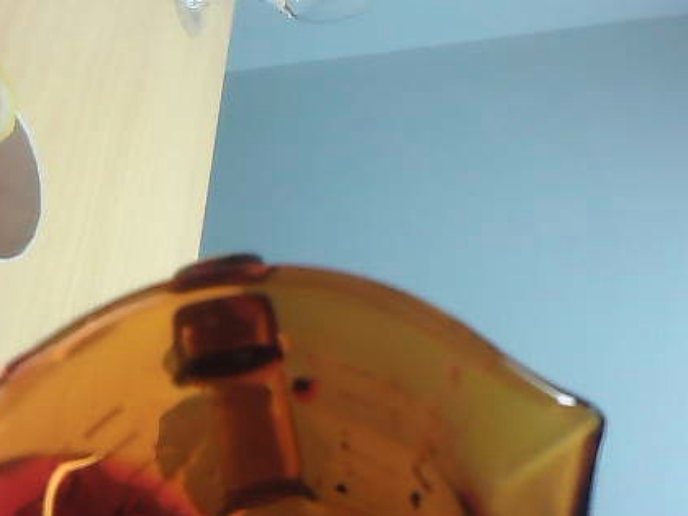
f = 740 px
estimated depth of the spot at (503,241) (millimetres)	1996
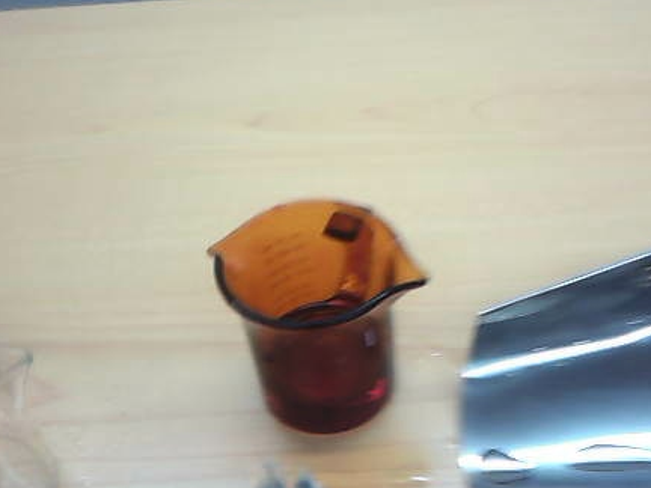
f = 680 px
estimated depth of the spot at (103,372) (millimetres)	267
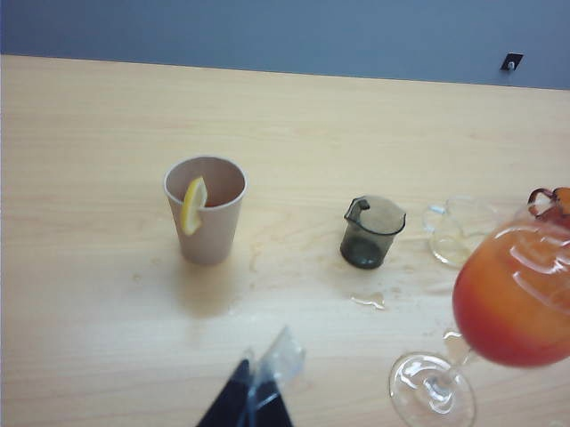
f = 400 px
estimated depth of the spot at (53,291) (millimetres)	368
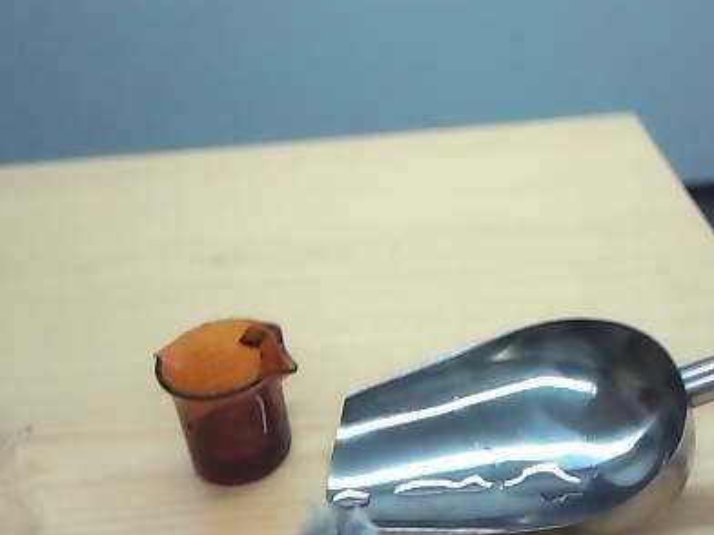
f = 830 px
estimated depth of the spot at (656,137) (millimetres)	1846
